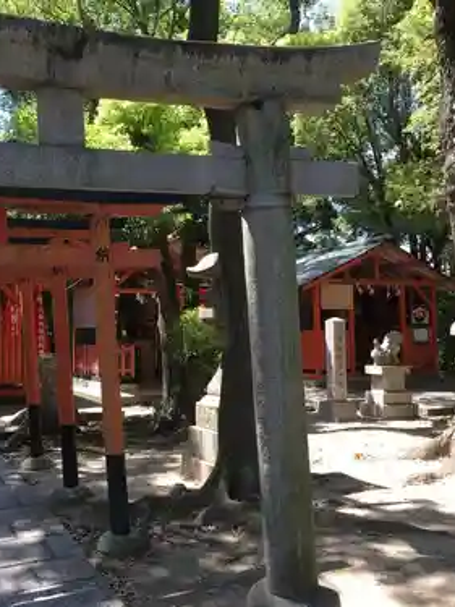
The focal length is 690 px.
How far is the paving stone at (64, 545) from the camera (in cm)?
553.3
